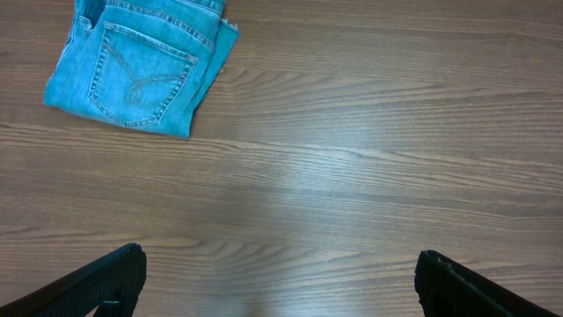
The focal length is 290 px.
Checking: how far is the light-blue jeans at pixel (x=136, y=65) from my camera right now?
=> It's about 419 mm away.
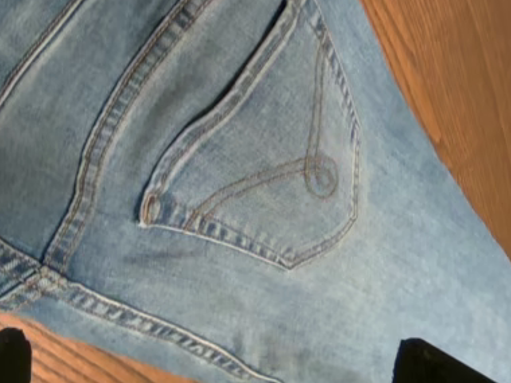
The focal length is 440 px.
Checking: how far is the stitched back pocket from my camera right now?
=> It's about 259 mm away.
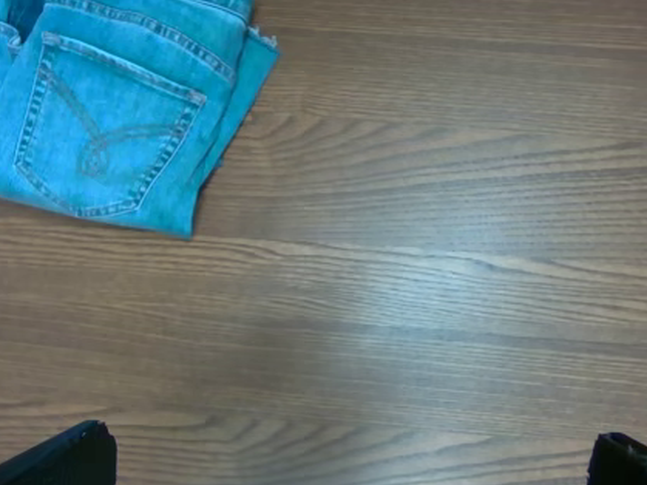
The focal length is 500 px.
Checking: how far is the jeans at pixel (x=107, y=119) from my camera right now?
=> It's about 421 mm away.
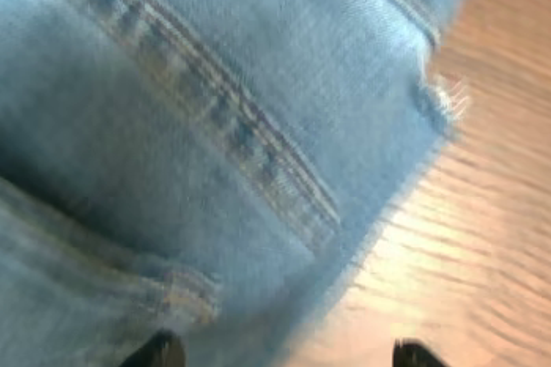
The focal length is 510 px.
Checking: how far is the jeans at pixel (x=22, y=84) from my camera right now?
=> It's about 96 mm away.
